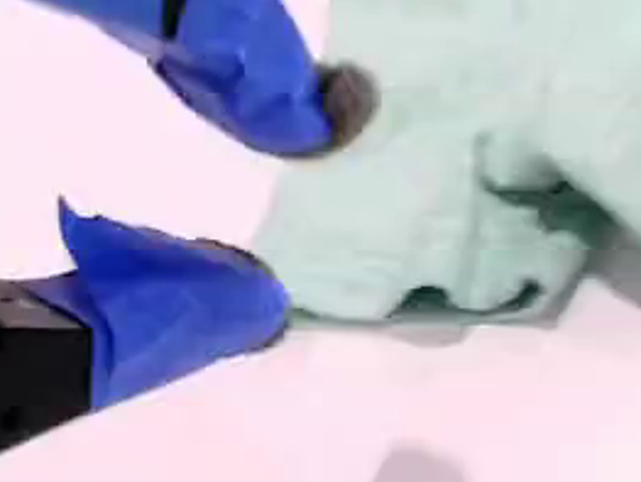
Pixel column 468, row 343 appears at a camera distance of 0.167 m.
The depth of pixel column 250, row 182 is 0.225 m.
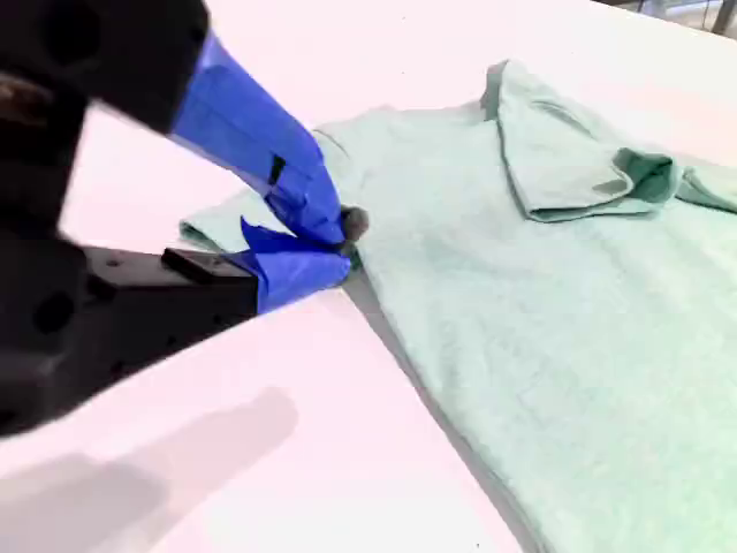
Pixel column 696, row 181 appears at a camera distance of 0.181 m.
The depth of pixel column 384, row 485 is 0.100 m.
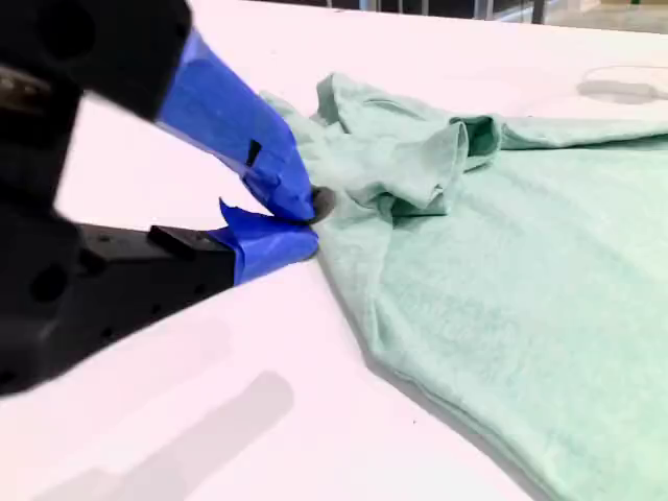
Pixel column 468, row 257 appears at a camera distance of 0.146 m.
The depth of pixel column 243, row 411 is 0.107 m.
